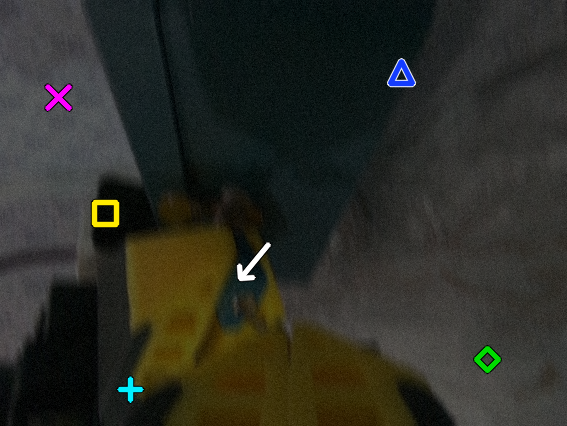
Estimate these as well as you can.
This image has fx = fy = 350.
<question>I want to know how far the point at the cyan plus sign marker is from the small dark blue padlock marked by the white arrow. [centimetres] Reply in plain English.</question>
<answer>Measured point to point, the point at the cyan plus sign marker and the small dark blue padlock marked by the white arrow are 5.2 centimeters apart.</answer>
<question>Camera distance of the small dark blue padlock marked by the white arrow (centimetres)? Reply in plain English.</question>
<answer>The camera is separated from the small dark blue padlock marked by the white arrow by 11.2 centimeters.</answer>
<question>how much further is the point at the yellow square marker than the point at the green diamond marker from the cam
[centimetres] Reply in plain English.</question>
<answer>The distance from the camera to the point at the yellow square marker exceeds that to the point at the green diamond marker by 4.9 centimeters.</answer>
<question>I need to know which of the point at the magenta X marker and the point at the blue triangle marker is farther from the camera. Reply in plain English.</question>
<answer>Of the point at the magenta X marker and the point at the blue triangle marker, the more remote from the camera is the point at the magenta X marker.</answer>
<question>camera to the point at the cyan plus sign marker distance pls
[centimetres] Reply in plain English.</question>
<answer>In this image, the depth of the point at the cyan plus sign marker is roughly 11.3 centimeters.</answer>
